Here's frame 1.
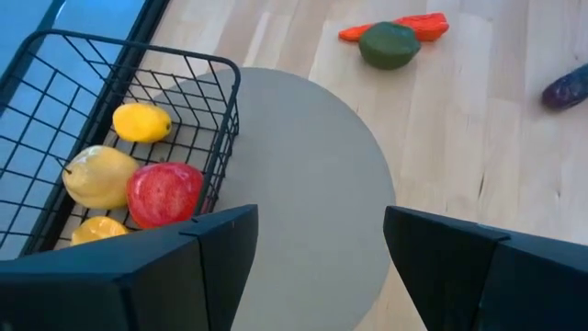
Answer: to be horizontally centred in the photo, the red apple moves right.
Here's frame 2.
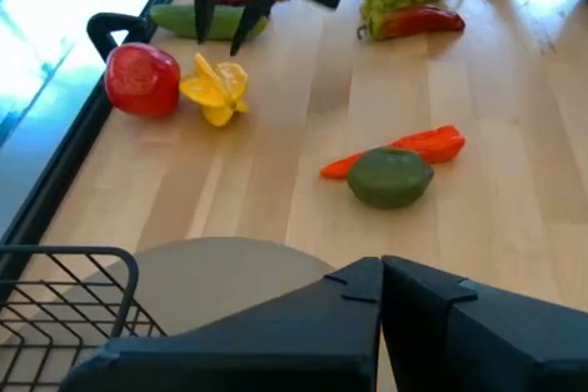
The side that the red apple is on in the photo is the left.
